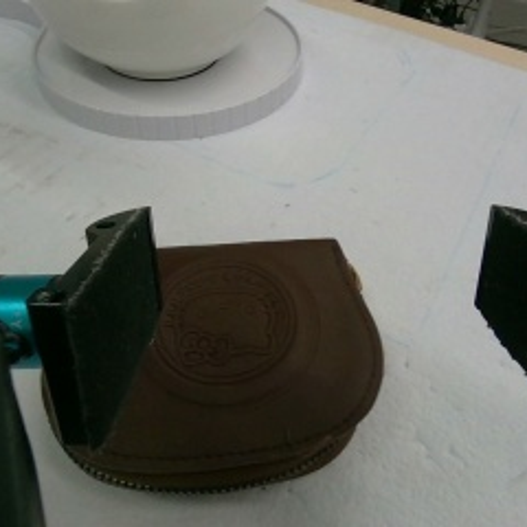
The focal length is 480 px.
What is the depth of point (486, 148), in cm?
27.1
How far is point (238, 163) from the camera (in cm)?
25.2
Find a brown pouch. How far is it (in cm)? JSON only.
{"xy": [253, 394], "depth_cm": 14.4}
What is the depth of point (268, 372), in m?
0.149
